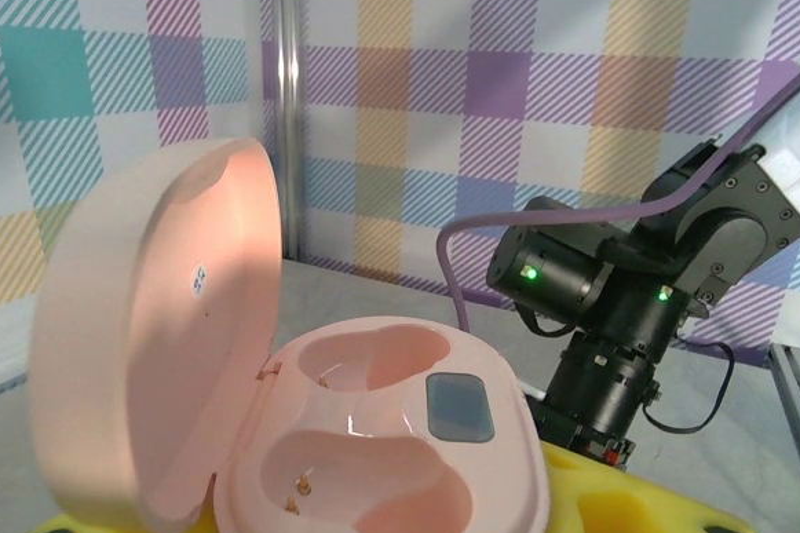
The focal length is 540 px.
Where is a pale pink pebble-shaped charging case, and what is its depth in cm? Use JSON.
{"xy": [353, 452], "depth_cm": 6.7}
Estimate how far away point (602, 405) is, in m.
0.336
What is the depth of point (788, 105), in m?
0.305
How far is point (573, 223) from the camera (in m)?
0.336
